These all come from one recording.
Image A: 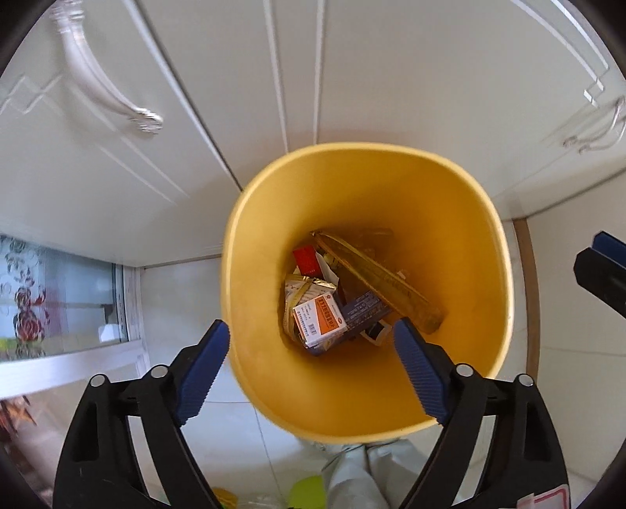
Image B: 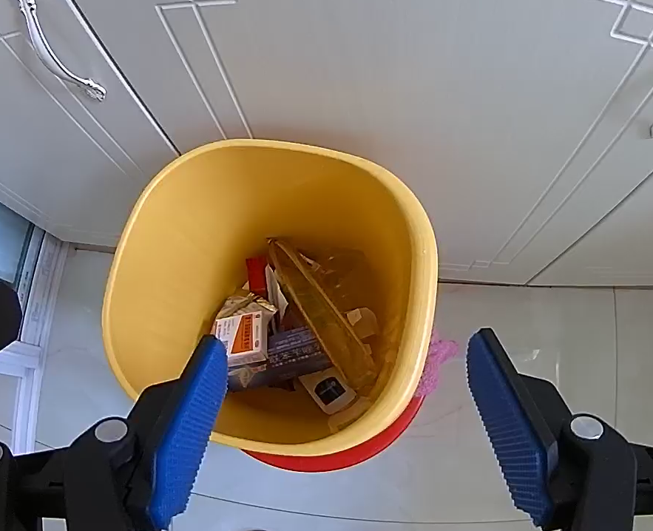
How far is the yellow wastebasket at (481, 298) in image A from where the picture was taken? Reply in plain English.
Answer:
The yellow wastebasket at (481, 298) in image A appears at a camera distance of 18 cm.
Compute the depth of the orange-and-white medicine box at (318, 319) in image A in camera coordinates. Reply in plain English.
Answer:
The distance from the camera to the orange-and-white medicine box at (318, 319) in image A is 26 cm.
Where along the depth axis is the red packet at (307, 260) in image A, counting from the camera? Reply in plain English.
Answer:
From where the picture was taken, the red packet at (307, 260) in image A is about 33 cm away.
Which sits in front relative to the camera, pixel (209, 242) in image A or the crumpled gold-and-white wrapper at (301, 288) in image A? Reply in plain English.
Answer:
Between pixel (209, 242) in image A and the crumpled gold-and-white wrapper at (301, 288) in image A, the one that comes first in depth is the crumpled gold-and-white wrapper at (301, 288) in image A.
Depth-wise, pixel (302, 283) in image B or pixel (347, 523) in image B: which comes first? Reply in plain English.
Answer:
Of pixel (302, 283) in image B and pixel (347, 523) in image B, nearest the camera position is pixel (302, 283) in image B.
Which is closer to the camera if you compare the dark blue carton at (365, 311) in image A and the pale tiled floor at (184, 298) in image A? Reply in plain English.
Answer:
Between the pale tiled floor at (184, 298) in image A and the dark blue carton at (365, 311) in image A, the nearer to the camera turns out to be the dark blue carton.
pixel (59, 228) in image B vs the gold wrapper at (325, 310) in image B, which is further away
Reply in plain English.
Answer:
Checking pixel (59, 228) in image B against the gold wrapper at (325, 310) in image B, the farther from the camera turns out to be pixel (59, 228) in image B.
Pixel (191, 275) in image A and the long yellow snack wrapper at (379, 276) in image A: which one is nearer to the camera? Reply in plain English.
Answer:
Weighing pixel (191, 275) in image A against the long yellow snack wrapper at (379, 276) in image A for camera distance, the nearer is the long yellow snack wrapper at (379, 276) in image A.
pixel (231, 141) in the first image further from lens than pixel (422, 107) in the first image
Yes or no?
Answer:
Yes
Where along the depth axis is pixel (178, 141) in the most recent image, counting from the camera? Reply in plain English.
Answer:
Relative to the camera, pixel (178, 141) in the most recent image sits at a depth of 38 cm.
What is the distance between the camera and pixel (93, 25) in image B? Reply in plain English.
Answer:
Pixel (93, 25) in image B lies at roughly 24 cm from the camera.
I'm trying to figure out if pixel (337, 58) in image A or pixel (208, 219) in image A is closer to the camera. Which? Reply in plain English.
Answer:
Out of pixel (337, 58) in image A and pixel (208, 219) in image A, closest to the camera is pixel (337, 58) in image A.
